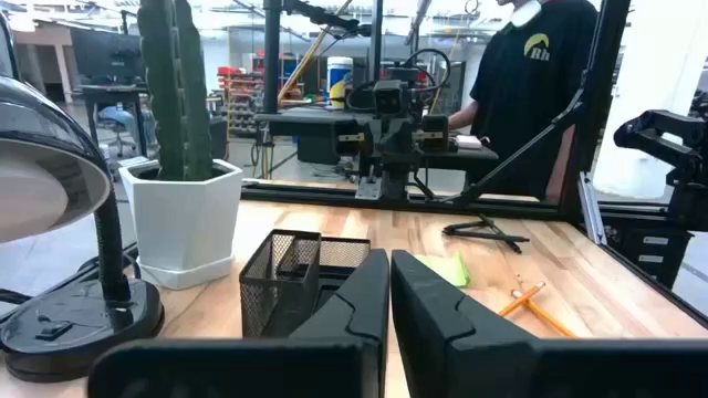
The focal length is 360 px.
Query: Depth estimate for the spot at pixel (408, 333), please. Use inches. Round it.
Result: About 3in
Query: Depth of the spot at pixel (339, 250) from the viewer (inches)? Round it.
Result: About 18in
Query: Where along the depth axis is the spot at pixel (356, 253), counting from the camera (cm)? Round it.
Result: About 45cm
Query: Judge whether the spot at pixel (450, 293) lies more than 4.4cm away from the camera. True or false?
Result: True
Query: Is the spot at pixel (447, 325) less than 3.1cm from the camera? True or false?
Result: False
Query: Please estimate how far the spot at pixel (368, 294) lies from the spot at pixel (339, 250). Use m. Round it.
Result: About 0.38m
